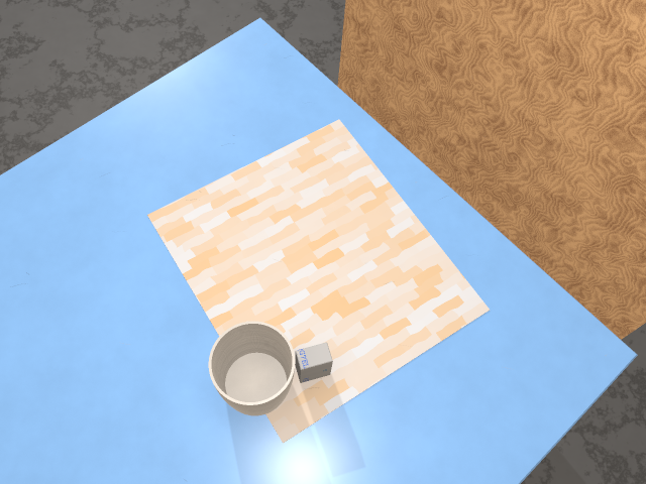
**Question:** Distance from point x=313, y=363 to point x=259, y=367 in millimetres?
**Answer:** 83

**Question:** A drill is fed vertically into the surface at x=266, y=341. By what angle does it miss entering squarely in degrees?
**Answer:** 85

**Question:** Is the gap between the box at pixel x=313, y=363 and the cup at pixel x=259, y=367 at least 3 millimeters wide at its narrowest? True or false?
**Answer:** True

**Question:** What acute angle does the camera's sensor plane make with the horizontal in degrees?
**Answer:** 27

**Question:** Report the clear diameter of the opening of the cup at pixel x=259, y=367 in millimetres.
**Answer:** 84

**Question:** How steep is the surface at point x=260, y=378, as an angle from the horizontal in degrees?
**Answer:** 0

